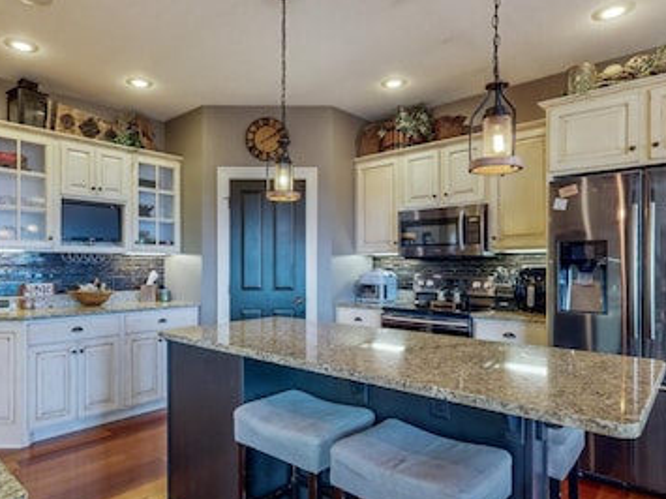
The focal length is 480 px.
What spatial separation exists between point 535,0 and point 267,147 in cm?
229

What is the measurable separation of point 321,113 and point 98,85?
1.86m

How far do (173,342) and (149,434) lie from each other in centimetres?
144

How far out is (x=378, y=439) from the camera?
1.59m

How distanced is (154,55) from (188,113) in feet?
3.82

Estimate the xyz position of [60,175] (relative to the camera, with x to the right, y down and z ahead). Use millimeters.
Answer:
(-2131, -575, 3614)

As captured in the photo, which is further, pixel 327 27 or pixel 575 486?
pixel 327 27

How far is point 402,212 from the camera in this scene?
423cm

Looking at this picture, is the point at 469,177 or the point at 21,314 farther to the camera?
the point at 469,177

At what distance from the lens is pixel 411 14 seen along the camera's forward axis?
286cm

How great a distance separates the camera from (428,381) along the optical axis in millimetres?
1450

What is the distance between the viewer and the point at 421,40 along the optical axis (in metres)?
3.19

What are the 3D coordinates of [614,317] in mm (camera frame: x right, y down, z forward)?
(1528, 382, 2813)

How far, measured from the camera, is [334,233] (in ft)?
14.4

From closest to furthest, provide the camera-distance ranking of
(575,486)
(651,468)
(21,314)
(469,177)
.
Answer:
(575,486), (651,468), (21,314), (469,177)

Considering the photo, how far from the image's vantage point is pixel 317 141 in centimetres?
435

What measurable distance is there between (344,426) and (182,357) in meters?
0.98

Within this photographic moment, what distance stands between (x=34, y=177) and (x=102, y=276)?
3.34ft

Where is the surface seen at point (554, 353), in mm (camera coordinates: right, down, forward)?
(838, 403, 1939)

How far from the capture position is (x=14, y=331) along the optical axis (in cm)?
303

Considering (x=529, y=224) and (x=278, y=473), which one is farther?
(x=529, y=224)

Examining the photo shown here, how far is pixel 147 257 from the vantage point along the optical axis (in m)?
4.46

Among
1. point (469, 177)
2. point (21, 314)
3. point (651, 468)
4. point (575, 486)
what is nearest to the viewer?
point (575, 486)
